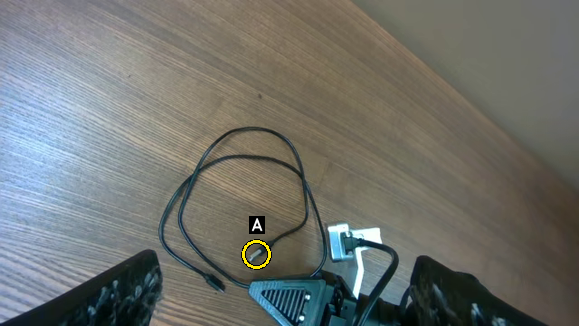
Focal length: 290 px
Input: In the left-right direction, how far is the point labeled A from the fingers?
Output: Left by 3.7 cm
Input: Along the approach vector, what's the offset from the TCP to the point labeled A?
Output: 18.1 cm
